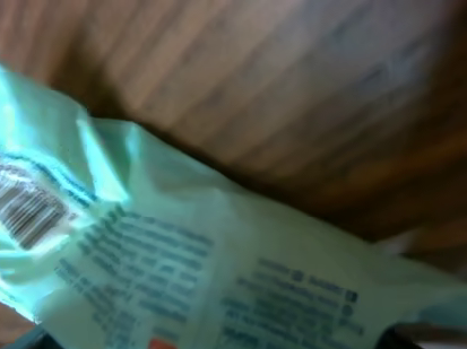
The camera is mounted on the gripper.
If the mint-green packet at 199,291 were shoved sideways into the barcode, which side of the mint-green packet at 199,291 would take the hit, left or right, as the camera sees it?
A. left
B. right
A

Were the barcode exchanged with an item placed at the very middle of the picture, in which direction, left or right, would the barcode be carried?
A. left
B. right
B

